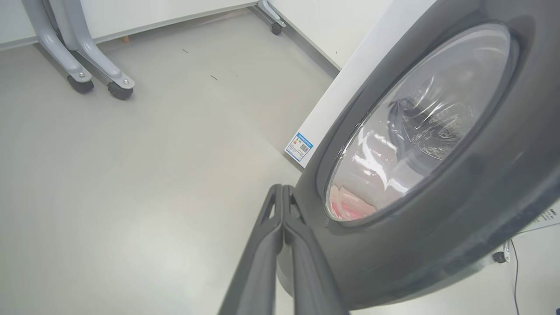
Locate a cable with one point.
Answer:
(517, 271)

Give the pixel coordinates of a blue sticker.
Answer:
[299,147]

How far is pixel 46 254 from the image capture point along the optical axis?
38.1cm

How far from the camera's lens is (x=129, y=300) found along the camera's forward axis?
0.426 meters

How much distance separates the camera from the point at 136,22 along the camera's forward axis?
2.369 feet
